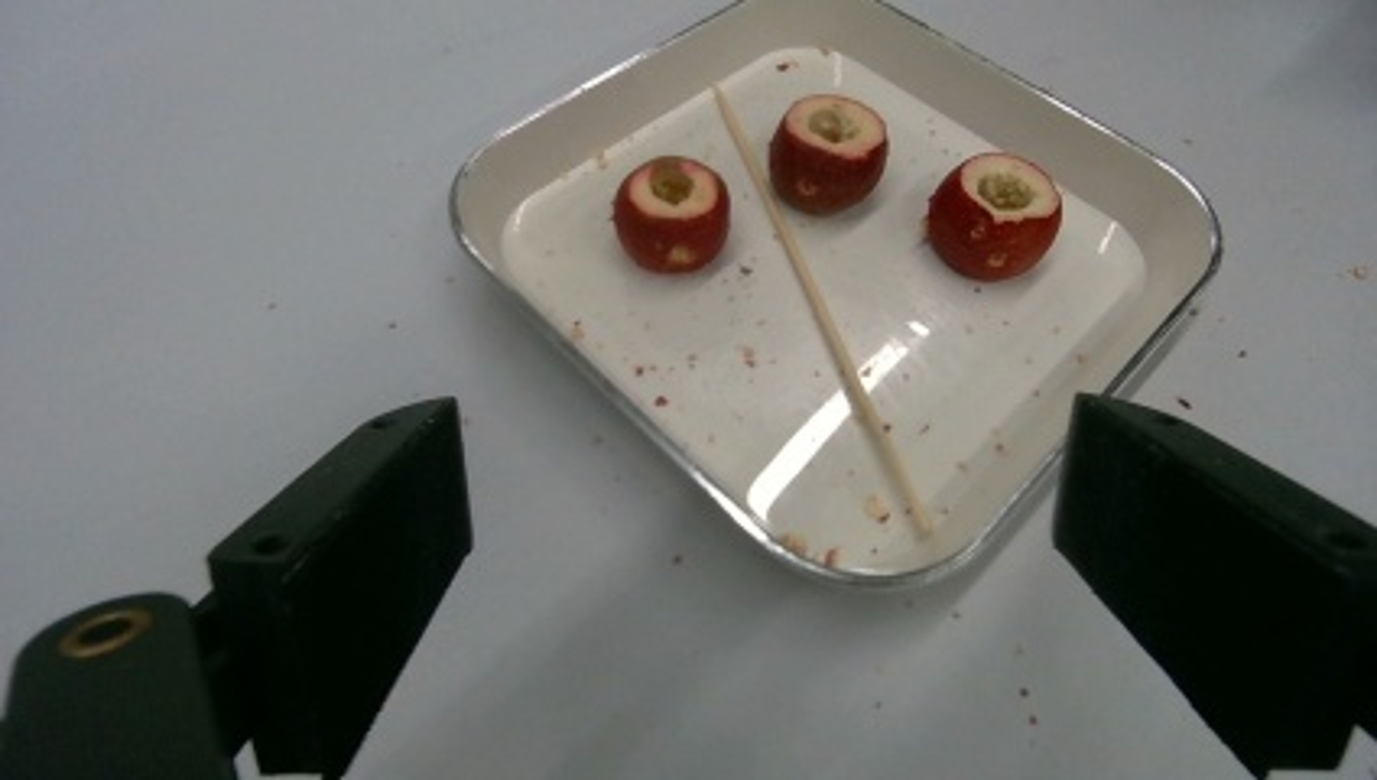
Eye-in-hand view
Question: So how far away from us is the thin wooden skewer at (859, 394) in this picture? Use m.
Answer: It's 0.163 m away.

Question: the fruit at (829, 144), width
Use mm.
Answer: Around 29 mm, I'd say.

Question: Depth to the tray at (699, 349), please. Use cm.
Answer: It's about 16.9 cm away.

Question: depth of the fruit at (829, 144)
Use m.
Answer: About 0.176 m from the camera.

